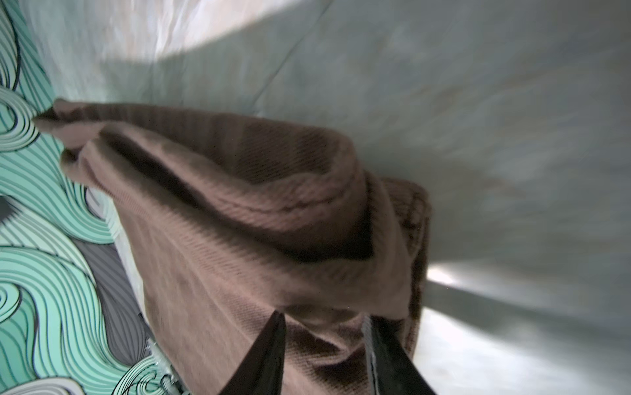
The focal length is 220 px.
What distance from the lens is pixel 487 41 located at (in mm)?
61

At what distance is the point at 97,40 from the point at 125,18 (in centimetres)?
8.3

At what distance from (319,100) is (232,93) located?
0.203 ft

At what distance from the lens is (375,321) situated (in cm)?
8.5

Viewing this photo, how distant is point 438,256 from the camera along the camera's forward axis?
0.281ft

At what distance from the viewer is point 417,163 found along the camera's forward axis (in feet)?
0.27

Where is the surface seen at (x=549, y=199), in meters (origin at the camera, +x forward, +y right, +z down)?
(0.063, 0.064, 0.001)

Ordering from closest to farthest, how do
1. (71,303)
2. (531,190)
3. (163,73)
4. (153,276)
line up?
(531,190), (163,73), (153,276), (71,303)

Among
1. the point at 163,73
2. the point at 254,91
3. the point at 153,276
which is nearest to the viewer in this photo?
the point at 254,91

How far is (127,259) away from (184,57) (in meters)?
0.51

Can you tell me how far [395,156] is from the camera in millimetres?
85

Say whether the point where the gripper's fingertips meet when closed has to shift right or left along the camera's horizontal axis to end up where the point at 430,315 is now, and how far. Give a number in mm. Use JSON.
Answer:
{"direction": "right", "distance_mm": 47}

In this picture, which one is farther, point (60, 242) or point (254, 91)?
point (60, 242)

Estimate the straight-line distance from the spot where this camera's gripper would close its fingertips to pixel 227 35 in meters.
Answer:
0.14

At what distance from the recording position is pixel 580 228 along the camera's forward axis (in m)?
0.06

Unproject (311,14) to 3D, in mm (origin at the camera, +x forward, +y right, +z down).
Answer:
(88, -5, -67)

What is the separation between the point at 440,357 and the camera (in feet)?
0.32

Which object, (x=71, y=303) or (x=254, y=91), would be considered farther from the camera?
(x=71, y=303)

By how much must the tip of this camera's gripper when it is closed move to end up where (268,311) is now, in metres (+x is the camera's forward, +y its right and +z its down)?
(0.020, -0.027, 0.006)

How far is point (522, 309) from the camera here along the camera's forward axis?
74 mm

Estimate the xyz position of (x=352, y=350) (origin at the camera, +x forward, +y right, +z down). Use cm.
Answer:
(9.5, 1.2, 6.2)

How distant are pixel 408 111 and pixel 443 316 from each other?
78 millimetres

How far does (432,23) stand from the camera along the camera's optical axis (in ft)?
0.22

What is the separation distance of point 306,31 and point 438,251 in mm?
98

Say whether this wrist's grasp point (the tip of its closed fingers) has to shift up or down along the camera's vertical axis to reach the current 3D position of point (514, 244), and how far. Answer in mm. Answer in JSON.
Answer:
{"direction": "up", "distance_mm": 36}

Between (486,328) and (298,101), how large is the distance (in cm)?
11.5

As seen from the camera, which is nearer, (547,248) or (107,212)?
(547,248)
